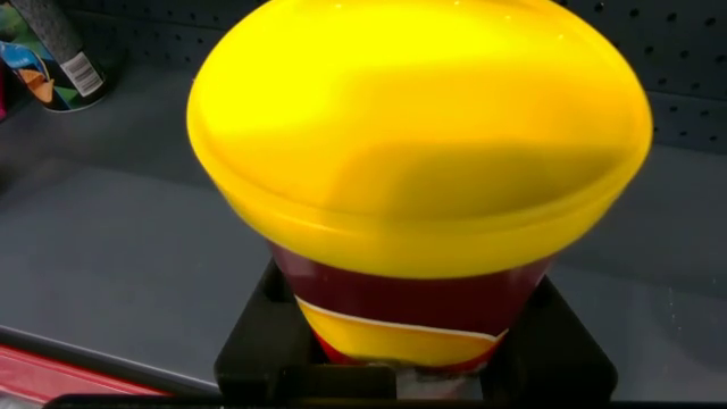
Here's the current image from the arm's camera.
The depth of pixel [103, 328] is 0.236 metres.
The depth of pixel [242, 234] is 0.285 metres.
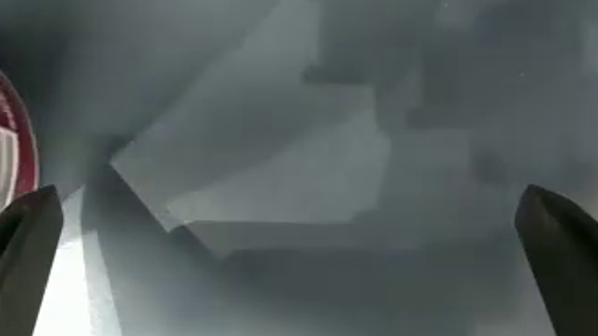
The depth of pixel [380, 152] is 0.153 metres.
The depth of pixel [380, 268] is 0.149 metres.
